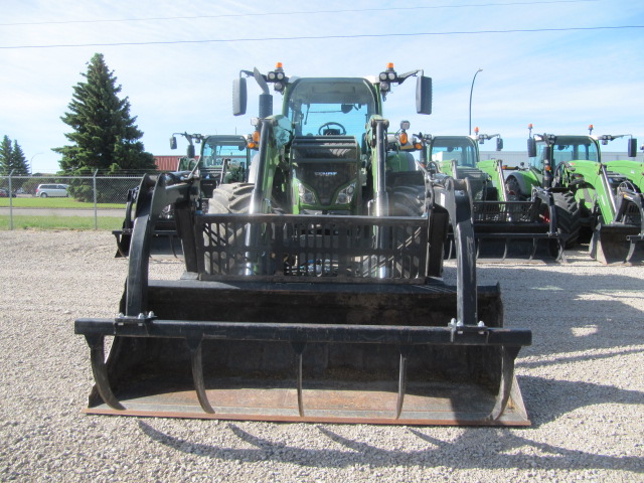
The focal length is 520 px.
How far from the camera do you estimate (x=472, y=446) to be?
2.84 metres

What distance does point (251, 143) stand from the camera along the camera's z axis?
6.08m

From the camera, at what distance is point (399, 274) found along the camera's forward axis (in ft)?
12.5

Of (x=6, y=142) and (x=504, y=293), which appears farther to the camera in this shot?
(x=6, y=142)

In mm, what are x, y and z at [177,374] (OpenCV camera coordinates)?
(-1002, 926, 3584)

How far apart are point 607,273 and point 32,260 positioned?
10.1m

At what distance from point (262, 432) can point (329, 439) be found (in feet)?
1.30

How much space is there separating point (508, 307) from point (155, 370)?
413 centimetres

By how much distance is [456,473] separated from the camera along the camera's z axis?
2602 millimetres

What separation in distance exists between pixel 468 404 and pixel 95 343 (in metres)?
2.25

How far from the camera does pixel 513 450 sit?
2.80 m

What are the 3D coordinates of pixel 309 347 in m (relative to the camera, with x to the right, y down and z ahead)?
(-0.09, 0.74, 3.61)

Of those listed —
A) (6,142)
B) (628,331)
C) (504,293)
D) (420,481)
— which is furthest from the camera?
(6,142)

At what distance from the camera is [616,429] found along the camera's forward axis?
3039mm

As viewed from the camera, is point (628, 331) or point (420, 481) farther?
point (628, 331)

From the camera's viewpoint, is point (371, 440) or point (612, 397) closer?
point (371, 440)

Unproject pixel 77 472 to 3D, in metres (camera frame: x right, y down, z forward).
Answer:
(-1.22, 1.15, 2.57)

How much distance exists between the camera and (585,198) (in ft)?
38.2

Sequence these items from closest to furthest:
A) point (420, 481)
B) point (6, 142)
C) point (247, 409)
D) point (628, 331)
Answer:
point (420, 481) < point (247, 409) < point (628, 331) < point (6, 142)

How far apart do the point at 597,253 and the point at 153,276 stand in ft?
26.5

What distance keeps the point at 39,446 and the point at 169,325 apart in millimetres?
952

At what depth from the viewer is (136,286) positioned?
3.05 meters

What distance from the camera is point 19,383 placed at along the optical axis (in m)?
3.62
